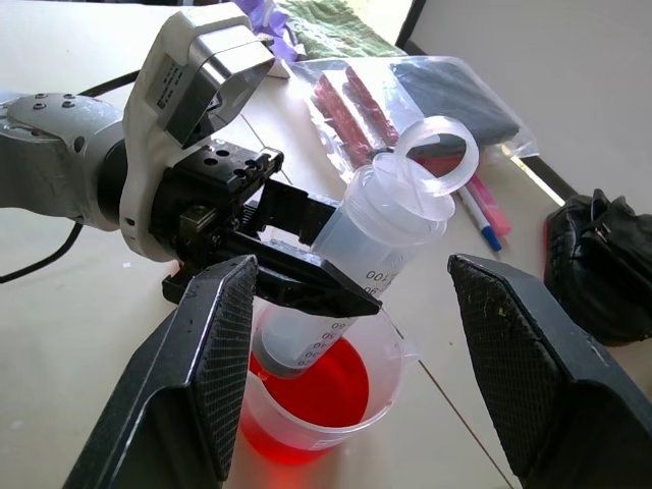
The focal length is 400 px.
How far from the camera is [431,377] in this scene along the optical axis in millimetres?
363

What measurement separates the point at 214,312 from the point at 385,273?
0.118 m

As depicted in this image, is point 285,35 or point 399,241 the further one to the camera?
point 285,35

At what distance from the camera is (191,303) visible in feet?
0.239

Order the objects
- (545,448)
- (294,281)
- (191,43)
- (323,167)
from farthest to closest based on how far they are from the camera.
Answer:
(323,167) → (294,281) → (191,43) → (545,448)

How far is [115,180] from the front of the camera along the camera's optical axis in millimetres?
179

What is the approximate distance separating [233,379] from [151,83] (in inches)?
4.48

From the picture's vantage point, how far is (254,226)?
0.688 ft

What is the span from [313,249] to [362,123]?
0.358 metres

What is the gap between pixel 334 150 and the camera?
0.491m

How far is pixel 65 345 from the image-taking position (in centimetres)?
29.1

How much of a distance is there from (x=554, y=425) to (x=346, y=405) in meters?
0.245

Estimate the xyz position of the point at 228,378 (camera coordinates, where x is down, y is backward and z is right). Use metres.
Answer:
(0.024, -0.073, -0.016)

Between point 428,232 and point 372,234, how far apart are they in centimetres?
2.2

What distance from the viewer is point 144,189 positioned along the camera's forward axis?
16.5 cm

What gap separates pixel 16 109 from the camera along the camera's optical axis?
17.9 cm

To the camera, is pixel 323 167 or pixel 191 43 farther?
pixel 323 167

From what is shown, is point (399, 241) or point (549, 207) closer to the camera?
point (399, 241)

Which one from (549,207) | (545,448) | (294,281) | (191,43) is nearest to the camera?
(545,448)

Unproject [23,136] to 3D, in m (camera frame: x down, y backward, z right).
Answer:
(-0.048, -0.172, -0.126)

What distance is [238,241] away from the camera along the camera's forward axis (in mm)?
170

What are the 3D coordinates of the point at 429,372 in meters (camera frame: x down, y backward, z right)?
(0.113, -0.363, 0.099)

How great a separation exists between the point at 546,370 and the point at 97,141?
186 mm
